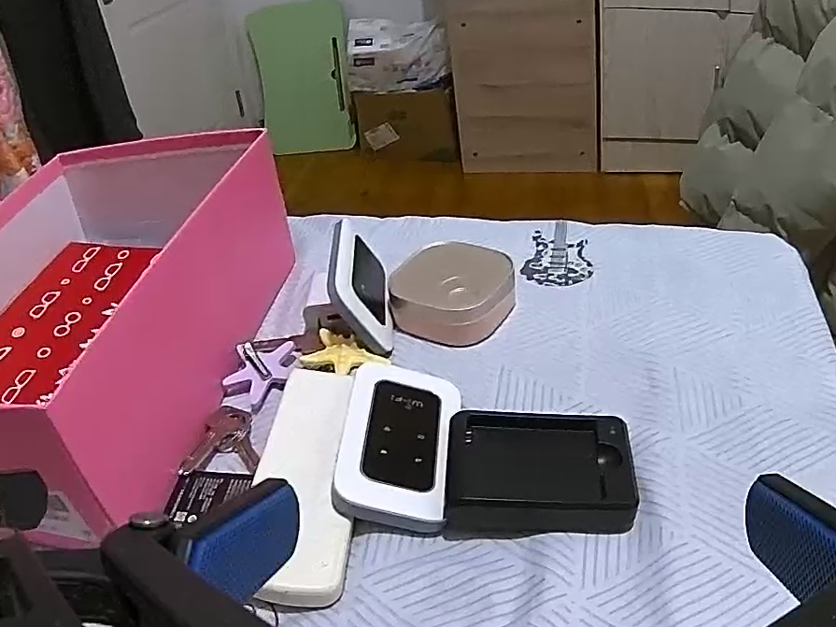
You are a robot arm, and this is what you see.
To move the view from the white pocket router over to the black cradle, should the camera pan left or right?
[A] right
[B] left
[A]

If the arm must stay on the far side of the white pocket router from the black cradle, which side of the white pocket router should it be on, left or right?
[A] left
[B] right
[A]

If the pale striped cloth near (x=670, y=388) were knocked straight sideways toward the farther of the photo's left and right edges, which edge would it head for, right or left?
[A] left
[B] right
[A]

